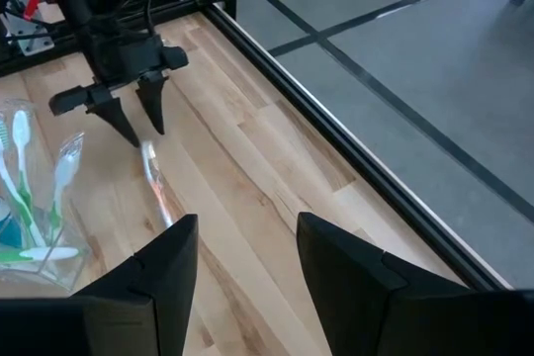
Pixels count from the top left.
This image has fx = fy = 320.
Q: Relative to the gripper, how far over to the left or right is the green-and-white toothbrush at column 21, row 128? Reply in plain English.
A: From here, 18.7 centimeters to the left.
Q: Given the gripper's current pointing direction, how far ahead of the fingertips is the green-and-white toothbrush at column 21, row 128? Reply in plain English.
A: 18.2 centimeters ahead.
